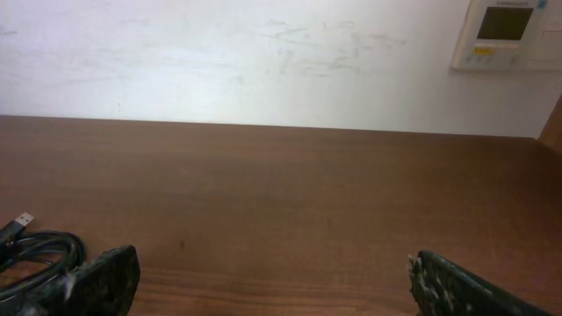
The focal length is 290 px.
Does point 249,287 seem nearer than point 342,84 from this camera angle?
Yes

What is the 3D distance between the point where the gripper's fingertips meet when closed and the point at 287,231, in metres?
0.259

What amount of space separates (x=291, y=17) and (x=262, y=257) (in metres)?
0.428

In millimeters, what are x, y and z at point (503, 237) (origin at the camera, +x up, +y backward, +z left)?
(-99, -349, -278)

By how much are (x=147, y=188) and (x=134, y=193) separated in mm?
18

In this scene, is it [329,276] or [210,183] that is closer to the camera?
[329,276]

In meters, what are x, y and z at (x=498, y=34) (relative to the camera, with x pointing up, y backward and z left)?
(0.225, -0.517, -0.403)

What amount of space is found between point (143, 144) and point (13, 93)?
34.8 cm

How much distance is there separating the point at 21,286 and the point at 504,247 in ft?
1.648

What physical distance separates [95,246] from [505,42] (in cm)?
73.1

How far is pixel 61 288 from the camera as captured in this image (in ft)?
0.208

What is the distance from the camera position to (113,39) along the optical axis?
551 millimetres

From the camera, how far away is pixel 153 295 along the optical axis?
0.268m

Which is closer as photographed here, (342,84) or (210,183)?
(210,183)

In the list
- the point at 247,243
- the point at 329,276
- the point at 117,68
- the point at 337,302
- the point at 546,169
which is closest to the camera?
the point at 337,302

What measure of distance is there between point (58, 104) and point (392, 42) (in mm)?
710

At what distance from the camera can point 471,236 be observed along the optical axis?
34.9 cm

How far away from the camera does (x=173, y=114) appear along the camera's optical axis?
62.4 centimetres

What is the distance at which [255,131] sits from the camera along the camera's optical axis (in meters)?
0.599

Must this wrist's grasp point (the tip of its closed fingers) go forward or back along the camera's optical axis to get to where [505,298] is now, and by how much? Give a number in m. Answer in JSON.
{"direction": "back", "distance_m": 0.032}

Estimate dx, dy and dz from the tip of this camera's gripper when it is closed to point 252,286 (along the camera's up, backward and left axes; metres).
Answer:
(-0.092, -0.185, 0.025)

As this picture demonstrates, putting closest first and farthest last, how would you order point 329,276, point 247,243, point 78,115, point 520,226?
1. point 329,276
2. point 247,243
3. point 520,226
4. point 78,115

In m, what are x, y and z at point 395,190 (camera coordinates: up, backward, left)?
(-0.050, -0.429, -0.177)

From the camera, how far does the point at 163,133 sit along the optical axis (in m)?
0.576

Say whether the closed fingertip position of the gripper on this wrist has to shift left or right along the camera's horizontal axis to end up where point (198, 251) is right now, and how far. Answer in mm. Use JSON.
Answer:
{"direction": "left", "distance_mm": 89}

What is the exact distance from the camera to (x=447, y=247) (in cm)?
33.2

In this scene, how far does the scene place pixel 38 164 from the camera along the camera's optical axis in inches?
18.05
